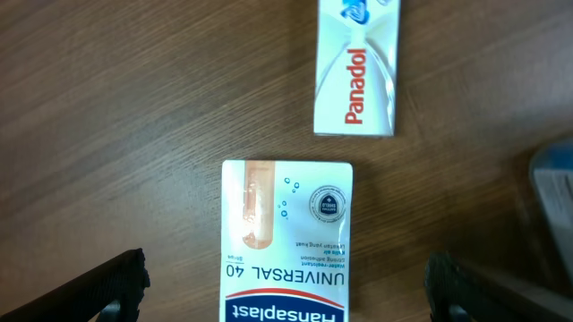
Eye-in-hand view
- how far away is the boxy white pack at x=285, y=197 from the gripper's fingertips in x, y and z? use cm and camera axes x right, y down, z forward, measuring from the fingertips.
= (0.0, -1.2, 8.0)
